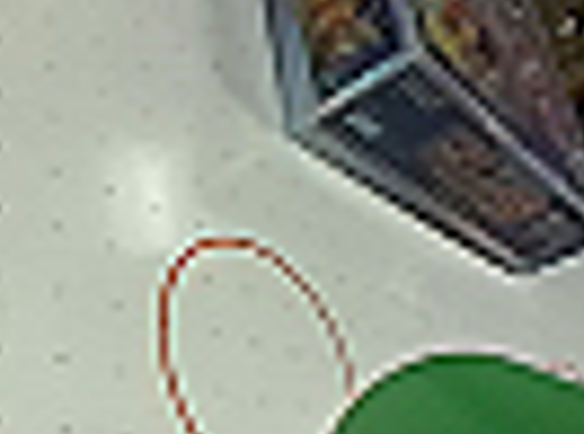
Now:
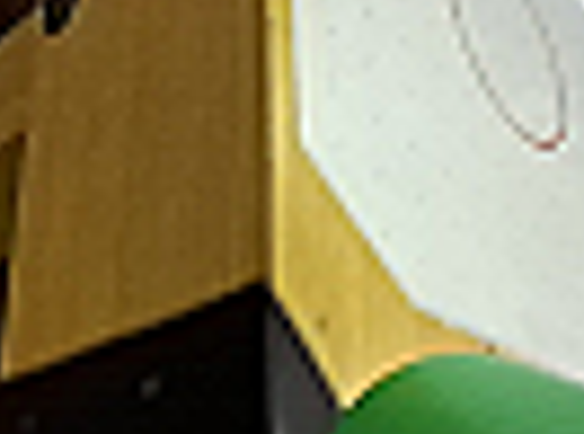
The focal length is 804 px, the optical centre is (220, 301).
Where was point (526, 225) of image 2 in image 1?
out of view
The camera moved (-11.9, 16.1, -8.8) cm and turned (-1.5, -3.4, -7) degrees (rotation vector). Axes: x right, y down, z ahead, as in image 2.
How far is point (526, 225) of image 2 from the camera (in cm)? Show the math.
Same point in image 1: out of view, so can't triangulate
Depth by eye ≈ 38.5 cm
